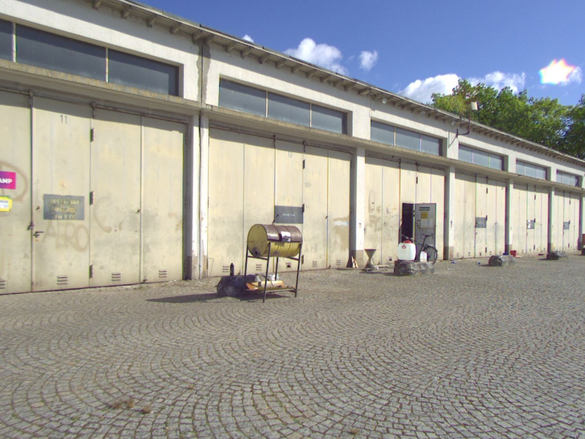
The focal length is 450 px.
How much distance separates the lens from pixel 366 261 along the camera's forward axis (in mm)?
14911

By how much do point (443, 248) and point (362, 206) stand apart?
564 cm

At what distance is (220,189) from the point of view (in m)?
11.0

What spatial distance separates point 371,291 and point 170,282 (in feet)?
14.5

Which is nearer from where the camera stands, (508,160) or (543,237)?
(508,160)

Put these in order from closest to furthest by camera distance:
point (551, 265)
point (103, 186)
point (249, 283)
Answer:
point (249, 283), point (103, 186), point (551, 265)

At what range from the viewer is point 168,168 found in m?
9.97

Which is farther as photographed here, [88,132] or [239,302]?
[88,132]

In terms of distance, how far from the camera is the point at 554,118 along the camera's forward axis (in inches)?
1518

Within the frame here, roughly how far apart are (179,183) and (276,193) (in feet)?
9.74

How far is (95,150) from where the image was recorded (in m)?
8.84

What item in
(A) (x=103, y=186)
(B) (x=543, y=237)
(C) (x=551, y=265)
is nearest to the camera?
(A) (x=103, y=186)

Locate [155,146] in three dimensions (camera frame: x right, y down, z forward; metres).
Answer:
(-3.04, -1.55, 9.76)

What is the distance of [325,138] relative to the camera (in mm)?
13335

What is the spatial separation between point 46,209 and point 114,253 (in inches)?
61.5

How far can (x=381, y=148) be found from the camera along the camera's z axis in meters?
15.3

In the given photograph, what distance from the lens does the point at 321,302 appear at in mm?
7920

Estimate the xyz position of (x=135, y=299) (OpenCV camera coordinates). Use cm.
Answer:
(-285, 139, 793)

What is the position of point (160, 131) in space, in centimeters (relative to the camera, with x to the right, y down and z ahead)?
(-293, -189, 983)

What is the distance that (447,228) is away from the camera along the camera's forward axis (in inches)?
732

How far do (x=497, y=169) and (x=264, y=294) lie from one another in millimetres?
16190

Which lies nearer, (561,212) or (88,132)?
(88,132)

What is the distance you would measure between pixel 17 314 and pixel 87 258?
2.53 metres
